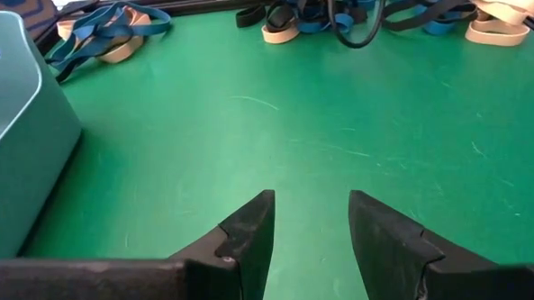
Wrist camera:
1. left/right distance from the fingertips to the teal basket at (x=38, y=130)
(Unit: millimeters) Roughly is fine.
Left: 223 millimeters
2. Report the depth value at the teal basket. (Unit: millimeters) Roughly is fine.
247 millimeters
